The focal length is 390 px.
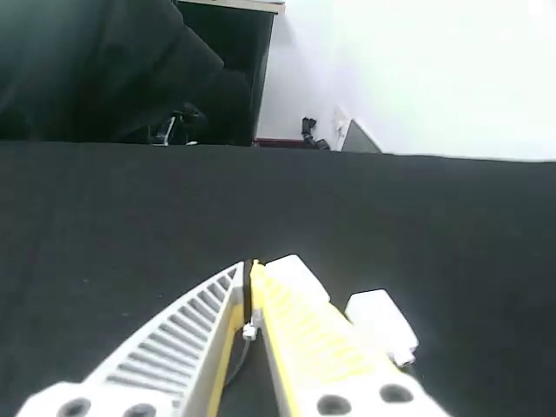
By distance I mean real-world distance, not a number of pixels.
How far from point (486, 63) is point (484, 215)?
485 millimetres

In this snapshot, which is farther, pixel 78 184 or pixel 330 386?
pixel 78 184

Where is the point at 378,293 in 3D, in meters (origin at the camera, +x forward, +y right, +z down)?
(0.300, 0.083, 0.068)

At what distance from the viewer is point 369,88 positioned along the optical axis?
116.4 centimetres

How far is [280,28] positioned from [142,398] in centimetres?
141.1

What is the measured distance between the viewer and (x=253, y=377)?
0.820ft

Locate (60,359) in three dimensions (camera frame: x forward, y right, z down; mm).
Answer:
(238, -125, 94)

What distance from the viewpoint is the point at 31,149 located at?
1.326 ft

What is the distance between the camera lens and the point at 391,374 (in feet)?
0.257

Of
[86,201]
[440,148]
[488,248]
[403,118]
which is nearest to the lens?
[86,201]

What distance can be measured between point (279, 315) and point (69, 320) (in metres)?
0.211

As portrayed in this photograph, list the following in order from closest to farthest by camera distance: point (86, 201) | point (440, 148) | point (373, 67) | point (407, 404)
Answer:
point (407, 404), point (86, 201), point (440, 148), point (373, 67)

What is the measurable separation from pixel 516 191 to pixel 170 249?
44.2cm

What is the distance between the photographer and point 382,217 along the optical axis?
41.5 cm

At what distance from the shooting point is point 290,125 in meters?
1.519

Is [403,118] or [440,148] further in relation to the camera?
[403,118]

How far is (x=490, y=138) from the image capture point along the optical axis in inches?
31.22

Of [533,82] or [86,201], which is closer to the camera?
[86,201]

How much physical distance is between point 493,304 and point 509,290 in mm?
32

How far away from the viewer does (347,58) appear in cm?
126.2

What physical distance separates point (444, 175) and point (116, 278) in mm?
413

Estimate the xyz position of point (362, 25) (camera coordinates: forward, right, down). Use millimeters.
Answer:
(1170, 276, -525)

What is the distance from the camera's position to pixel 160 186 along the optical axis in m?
0.391
